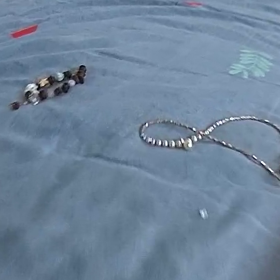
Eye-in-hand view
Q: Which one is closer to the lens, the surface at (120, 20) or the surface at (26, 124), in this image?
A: surface at (26, 124)
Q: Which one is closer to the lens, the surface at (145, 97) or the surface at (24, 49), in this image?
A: surface at (145, 97)
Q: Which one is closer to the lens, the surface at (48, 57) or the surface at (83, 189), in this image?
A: surface at (83, 189)
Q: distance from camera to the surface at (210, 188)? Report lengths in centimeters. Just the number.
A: 25.0
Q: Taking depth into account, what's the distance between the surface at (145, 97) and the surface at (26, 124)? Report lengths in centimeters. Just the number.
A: 12.6
